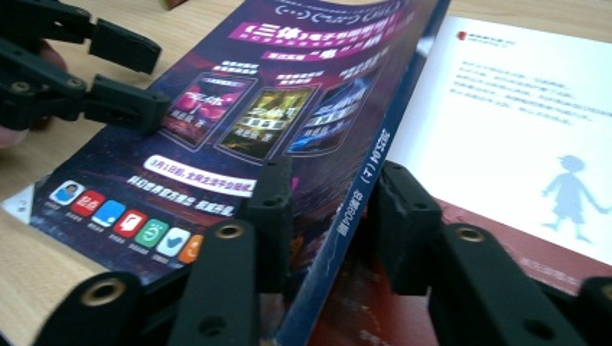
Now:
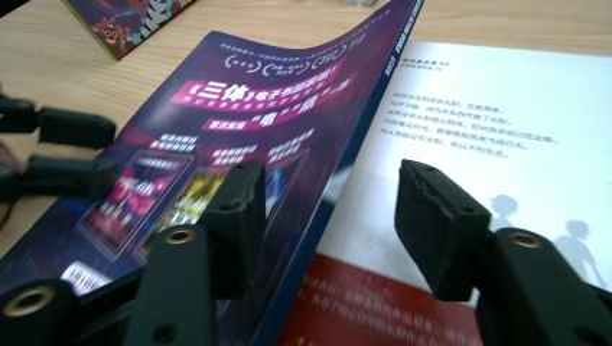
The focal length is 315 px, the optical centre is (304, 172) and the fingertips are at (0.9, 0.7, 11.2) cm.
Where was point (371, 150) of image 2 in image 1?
[442, 105]
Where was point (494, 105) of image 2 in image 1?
[560, 82]
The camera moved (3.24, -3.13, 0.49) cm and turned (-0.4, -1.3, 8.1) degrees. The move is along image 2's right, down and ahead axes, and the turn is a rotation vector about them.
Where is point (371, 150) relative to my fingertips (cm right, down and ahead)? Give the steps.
Same point in image 1: (442, 105)
Lens distortion: small
Without the rotation = (442, 105) rotated by (0.4, 1.3, -8.1) degrees = (440, 83)
Shift in x = 440 − 371 = 69 px
Pixels from centre = 440 − 304 = 136 px
Depth = (focal length × move right − pixels from centre × move ahead) / shift = (315 × 3.24 − 136 × 0.49) / 69 = (1020.6 − 66.64) / 69 = 953.96 / 69 = 13.8 cm
Right of the camera = (x − centre x) × depth / focal length = (371 − 304) × 13.8 / 315 = 2.9 cm
Down from the camera = (y − centre y) × depth / focal length = (150 − 172) × 13.8 / 315 = -1.0 cm
From the fingertips = (right, down, depth) − fingertips = (2.9, -1.0, 13.8) − (0.9, 0.7, 11.2) = (2.0, -1.7, 2.6) cm
Between the fingers? no
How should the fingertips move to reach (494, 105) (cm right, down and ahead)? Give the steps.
Same point in image 1: (560, 82)
Lens distortion: small
Without the rotation = (560, 82) rotated by (0.4, 1.3, -8.1) degrees = (557, 41)
Shift in y = 41 − 105 = -64 px
Pixels from centre = 41 − 172 = -131 px
Depth = (focal length × move down − pixels from centre × move ahead) / shift = (315 × (-3.13) − (-131) × 0.49) / (-64) = (-985.95 − (-64.19)) / (-64) = -921.76 / (-64) = 14.4 cm
Right of the camera = (x − centre x) × depth / focal length = (494 − 304) × 14.4 / 315 = 8.7 cm
Down from the camera = (y − centre y) × depth / focal length = (105 − 172) × 14.4 / 315 = -3.1 cm
From the fingertips = (right, down, depth) − fingertips = (8.7, -3.1, 14.4) − (0.9, 0.7, 11.2) = (7.8, -3.8, 3.2) cm
Between the fingers? no
